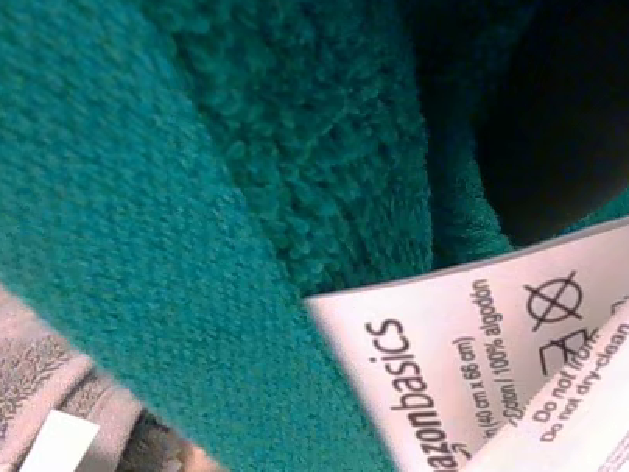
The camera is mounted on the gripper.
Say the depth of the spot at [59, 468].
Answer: 8.6 inches
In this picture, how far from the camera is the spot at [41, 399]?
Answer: 10.2 inches
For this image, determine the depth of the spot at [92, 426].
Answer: 8.8 inches
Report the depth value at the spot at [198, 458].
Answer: 11.9 inches
